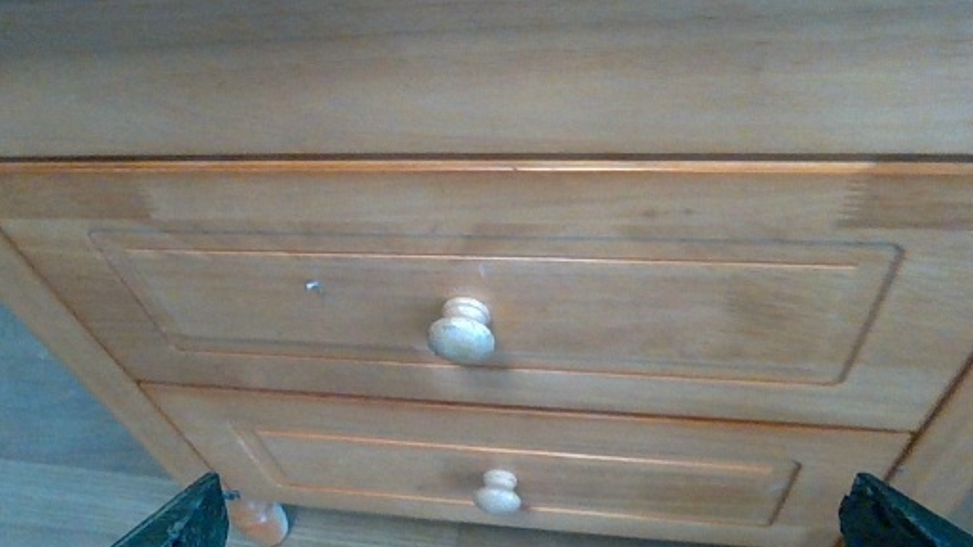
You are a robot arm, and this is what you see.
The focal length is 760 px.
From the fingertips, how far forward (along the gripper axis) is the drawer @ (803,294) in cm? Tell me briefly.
Approx. 14.9cm.
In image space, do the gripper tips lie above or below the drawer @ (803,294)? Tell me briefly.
The gripper tips appear below the drawer @ (803,294) in the 2D image.
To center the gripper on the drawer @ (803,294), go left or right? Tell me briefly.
The drawer @ (803,294)? right.
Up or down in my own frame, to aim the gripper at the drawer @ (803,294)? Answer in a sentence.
Move down.
